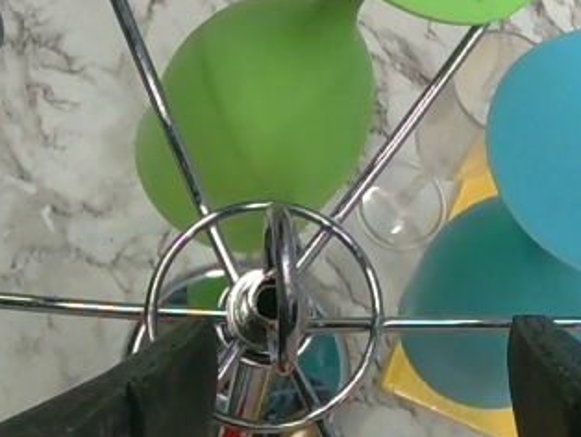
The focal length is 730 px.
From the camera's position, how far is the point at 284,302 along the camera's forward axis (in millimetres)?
160

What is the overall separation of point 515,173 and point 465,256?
0.086 metres

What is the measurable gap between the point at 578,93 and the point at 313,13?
87 millimetres

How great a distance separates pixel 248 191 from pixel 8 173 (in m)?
0.312

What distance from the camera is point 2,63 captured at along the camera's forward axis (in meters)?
0.528

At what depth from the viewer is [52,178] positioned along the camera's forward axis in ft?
1.676

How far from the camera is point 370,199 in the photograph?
0.524 m

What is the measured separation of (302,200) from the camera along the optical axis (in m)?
0.253

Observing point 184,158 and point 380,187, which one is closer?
point 184,158

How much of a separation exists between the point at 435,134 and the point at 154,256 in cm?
22.5

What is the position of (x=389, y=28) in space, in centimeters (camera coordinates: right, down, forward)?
(7.7, -14.7, 56.2)

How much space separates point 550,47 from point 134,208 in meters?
0.367

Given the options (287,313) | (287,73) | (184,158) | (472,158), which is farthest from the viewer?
(472,158)

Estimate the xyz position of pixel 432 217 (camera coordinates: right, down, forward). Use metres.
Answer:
(0.104, -0.001, 0.523)

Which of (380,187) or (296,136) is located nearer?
(296,136)

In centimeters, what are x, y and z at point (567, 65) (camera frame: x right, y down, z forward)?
(7.4, -4.1, 18.8)

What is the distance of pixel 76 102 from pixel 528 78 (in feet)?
1.311

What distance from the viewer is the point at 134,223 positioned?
50.8 centimetres

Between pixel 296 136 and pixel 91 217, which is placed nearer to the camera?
pixel 296 136

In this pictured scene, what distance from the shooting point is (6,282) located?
1.613 feet

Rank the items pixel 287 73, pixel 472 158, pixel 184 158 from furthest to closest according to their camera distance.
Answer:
pixel 472 158 > pixel 287 73 > pixel 184 158

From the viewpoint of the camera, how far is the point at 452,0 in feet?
0.577

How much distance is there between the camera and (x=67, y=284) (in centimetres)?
49.4
